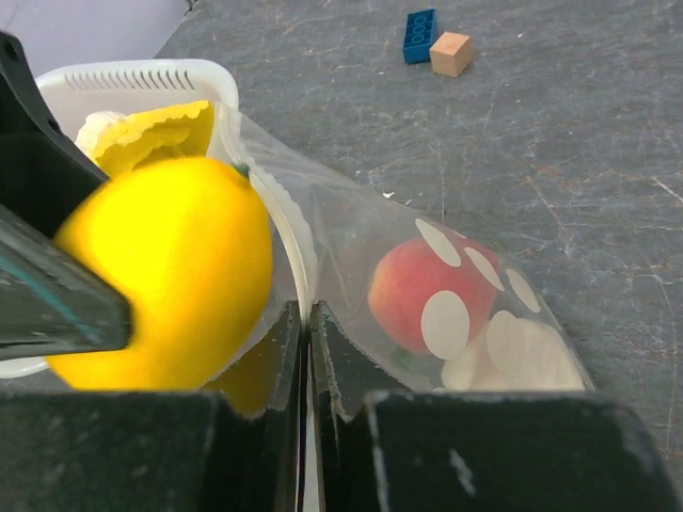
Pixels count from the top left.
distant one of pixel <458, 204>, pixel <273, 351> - pixel <458, 204>
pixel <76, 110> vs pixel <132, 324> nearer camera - pixel <132, 324>
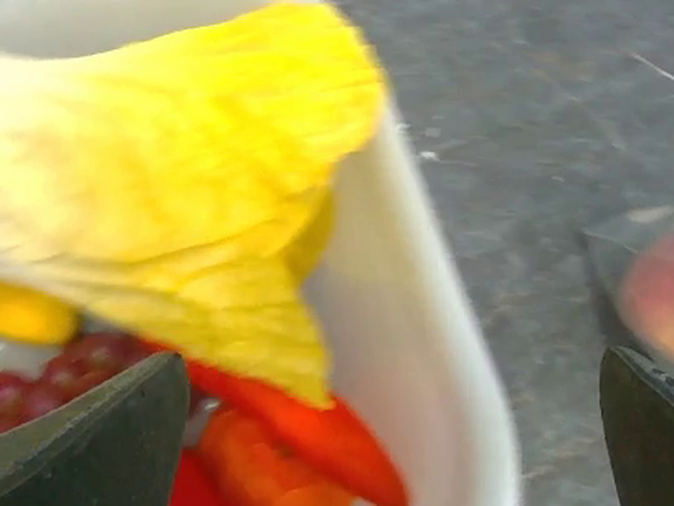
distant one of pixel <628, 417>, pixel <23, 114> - pixel <23, 114>
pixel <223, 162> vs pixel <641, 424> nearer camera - pixel <641, 424>
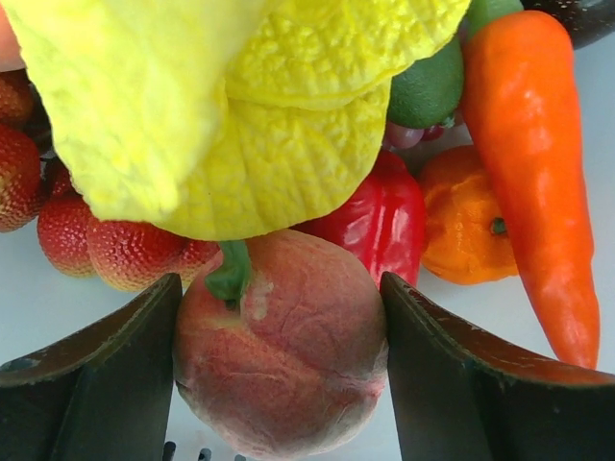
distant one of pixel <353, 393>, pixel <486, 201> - pixel <486, 201>
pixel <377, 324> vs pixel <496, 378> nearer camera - pixel <496, 378>
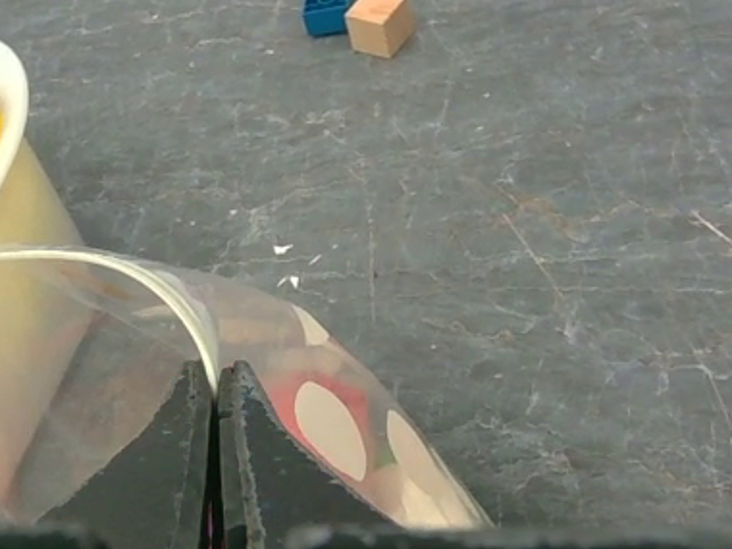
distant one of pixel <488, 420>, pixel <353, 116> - pixel <353, 116>
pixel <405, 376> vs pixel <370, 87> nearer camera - pixel <405, 376>
